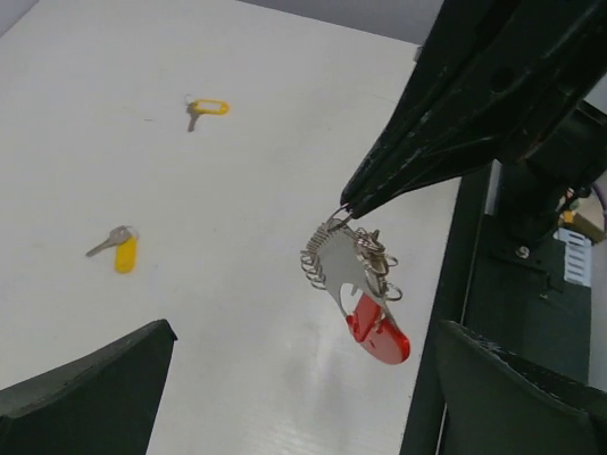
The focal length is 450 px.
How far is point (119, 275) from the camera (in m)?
0.483
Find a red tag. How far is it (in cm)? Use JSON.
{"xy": [385, 341], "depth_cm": 25.1}
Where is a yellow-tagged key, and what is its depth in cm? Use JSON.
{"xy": [125, 256], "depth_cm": 49.2}
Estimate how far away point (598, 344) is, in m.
0.467
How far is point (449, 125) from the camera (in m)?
0.179
